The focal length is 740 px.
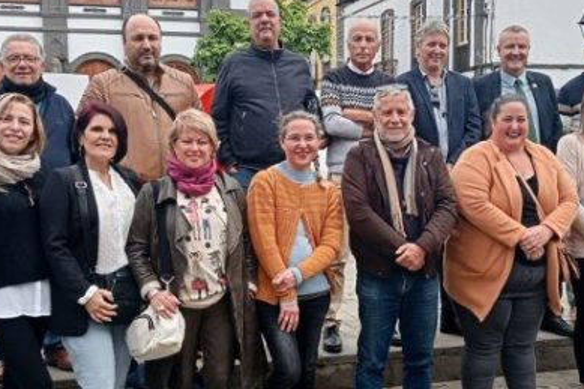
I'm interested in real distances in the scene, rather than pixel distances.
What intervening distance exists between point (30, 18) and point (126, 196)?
70.0ft

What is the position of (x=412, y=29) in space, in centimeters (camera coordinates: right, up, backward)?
(414, 569, -2545)

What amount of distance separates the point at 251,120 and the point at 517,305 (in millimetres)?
1729

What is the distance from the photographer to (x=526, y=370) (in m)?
3.85

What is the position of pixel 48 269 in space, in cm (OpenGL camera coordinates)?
(-103, -32, -316)

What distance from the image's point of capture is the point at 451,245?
391 cm

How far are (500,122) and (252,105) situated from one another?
1.34m

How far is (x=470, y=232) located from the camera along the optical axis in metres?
3.79

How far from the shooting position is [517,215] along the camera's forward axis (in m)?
3.71

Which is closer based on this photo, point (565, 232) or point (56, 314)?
point (56, 314)

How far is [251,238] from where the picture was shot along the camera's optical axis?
3468 millimetres

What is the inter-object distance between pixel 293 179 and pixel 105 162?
86cm

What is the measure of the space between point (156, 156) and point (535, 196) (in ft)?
6.47

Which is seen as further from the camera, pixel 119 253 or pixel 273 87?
pixel 273 87

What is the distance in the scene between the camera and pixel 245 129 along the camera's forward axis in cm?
414

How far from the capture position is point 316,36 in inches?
798

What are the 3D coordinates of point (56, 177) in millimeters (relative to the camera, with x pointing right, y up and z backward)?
(-996, 70, -3159)

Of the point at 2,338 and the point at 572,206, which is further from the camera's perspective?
the point at 572,206

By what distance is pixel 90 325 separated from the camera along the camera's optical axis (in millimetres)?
3160

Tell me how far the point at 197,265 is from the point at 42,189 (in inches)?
28.7

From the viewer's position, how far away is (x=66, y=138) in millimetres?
3763
